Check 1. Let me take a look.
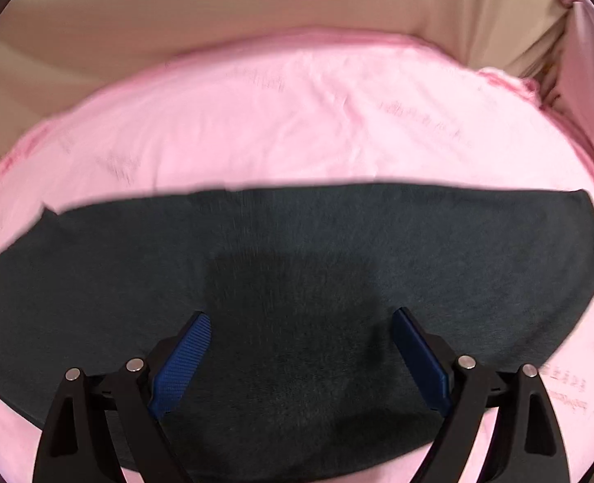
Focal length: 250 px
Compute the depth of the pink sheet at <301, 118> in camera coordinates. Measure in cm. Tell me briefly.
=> Depth: 22.6 cm.
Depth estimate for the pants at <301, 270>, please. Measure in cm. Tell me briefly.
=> About 12.4 cm from the camera.
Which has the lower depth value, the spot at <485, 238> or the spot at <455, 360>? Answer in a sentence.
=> Pretty sure it's the spot at <455, 360>.
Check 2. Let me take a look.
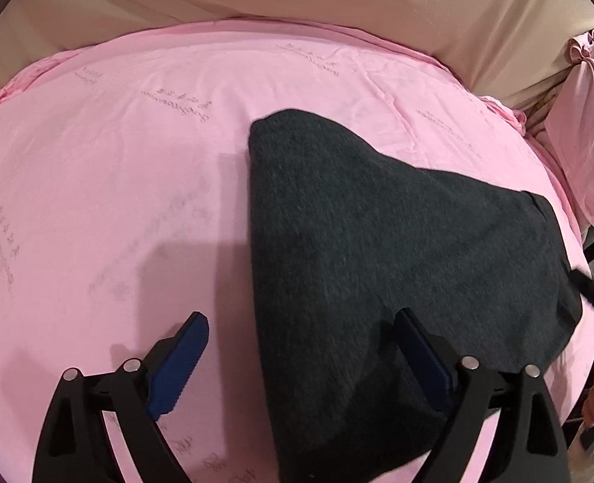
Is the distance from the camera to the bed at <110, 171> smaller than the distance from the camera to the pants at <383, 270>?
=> No
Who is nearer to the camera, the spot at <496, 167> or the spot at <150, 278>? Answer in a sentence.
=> The spot at <150, 278> is closer to the camera.
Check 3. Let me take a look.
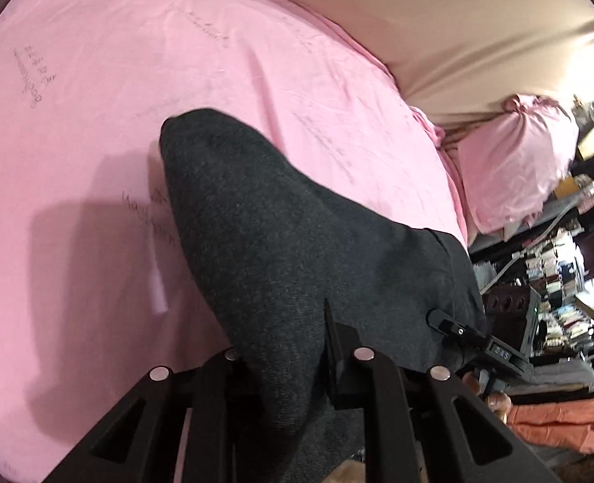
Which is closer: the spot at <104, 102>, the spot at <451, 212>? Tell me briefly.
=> The spot at <104, 102>, by the look of it.
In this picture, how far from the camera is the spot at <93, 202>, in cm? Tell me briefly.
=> Approximately 12.0 cm.
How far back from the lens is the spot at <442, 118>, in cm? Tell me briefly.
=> Somewhere near 64.5 cm.
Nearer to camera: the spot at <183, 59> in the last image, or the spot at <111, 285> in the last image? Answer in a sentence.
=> The spot at <111, 285> in the last image is closer.
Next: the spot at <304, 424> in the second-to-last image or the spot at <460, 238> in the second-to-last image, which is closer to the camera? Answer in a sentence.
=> The closer one is the spot at <304, 424> in the second-to-last image.
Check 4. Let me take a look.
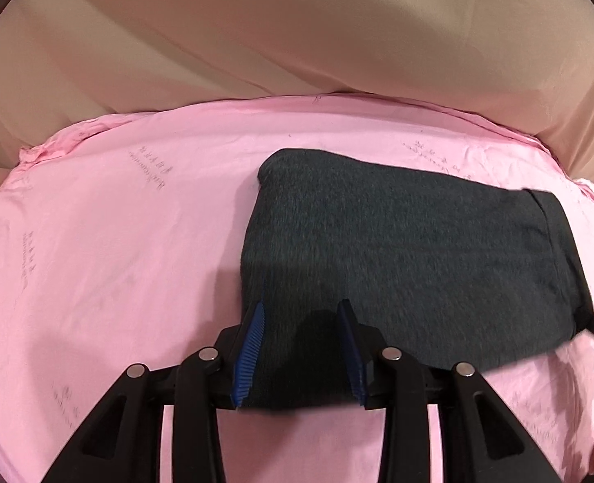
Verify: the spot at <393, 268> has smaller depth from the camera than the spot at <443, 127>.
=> Yes
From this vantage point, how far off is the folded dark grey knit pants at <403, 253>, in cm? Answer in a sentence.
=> I'd estimate 16.3 cm.
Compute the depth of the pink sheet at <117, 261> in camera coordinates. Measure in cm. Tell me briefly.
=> 17.9 cm.
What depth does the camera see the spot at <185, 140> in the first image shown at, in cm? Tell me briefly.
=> Roughly 21.9 cm from the viewpoint.
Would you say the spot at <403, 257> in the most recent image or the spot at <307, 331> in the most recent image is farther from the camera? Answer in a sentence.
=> That would be the spot at <403, 257> in the most recent image.
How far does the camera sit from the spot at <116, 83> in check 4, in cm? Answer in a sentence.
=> It's 17.9 cm away.
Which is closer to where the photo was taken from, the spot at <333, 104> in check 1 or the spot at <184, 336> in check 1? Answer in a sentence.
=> The spot at <184, 336> in check 1 is nearer.
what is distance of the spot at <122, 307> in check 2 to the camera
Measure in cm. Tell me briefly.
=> About 12.6 cm from the camera.
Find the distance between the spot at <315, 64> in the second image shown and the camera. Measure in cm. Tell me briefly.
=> About 29.9 cm from the camera.
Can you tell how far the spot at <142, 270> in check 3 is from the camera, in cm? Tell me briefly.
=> Close to 13.2 cm.
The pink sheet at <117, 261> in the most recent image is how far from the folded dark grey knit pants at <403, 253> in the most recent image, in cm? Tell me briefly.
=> Straight line: 23.0 cm.
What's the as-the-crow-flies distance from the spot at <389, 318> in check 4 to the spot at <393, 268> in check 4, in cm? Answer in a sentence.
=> My estimate is 3.5 cm.
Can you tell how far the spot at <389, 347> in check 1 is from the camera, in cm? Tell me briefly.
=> Roughly 10.7 cm from the viewpoint.
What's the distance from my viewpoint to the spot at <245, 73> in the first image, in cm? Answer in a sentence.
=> The spot at <245, 73> in the first image sits about 29.0 cm away.
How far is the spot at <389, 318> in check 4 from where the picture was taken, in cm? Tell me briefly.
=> Estimated at 13.9 cm.
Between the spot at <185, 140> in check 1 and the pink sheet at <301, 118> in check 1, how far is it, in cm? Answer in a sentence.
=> I get 11.7 cm.
